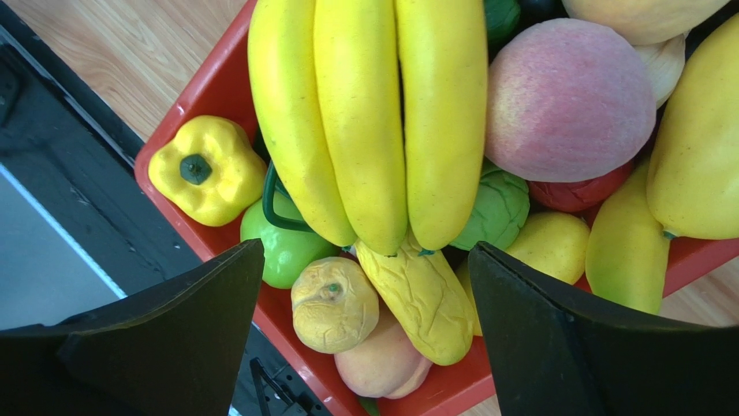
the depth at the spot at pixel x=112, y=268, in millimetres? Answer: About 413mm
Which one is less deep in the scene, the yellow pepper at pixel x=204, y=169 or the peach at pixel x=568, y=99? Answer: The peach
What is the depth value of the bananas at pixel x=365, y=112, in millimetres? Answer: About 159mm
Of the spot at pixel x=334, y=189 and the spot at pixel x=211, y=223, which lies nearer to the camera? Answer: The spot at pixel x=334, y=189
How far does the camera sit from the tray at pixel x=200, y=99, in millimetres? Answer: About 260mm
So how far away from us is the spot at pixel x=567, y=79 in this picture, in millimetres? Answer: About 147mm
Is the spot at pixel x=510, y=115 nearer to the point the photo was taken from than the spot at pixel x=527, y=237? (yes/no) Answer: Yes
